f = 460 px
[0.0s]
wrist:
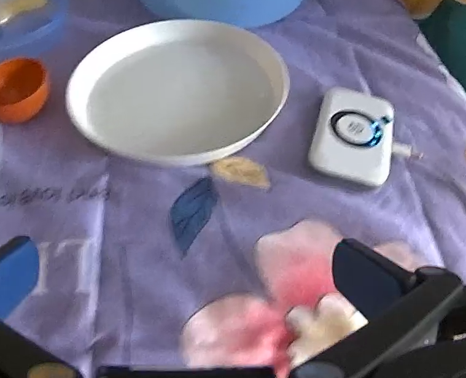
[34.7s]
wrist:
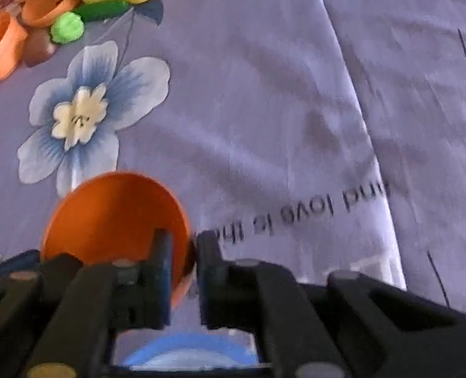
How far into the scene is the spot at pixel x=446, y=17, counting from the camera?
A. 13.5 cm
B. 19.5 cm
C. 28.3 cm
C
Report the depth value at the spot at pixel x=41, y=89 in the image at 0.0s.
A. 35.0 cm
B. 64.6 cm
A
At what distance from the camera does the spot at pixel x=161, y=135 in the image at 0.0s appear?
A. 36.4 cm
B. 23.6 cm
A
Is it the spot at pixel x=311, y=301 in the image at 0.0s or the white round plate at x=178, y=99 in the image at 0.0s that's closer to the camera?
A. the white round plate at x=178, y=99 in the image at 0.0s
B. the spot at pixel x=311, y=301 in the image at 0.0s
B
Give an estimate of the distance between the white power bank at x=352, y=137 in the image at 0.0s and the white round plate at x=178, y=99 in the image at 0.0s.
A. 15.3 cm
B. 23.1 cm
A
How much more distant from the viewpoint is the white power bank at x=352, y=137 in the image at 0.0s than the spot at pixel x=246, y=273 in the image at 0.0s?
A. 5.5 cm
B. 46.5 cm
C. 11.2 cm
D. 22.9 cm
A
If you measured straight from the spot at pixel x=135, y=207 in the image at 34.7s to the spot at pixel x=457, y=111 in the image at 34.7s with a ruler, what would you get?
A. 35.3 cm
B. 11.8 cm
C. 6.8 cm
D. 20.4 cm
D
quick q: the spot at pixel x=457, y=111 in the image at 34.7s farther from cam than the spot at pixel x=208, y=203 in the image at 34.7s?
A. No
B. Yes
A
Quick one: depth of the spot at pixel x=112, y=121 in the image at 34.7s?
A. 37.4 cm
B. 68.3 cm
A
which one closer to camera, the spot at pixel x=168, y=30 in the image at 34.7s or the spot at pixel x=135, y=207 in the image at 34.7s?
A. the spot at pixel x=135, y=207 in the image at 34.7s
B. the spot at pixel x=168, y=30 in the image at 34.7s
A
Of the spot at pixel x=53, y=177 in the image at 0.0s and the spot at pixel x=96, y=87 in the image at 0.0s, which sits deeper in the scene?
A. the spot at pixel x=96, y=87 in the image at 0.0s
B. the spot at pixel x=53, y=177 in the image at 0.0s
A
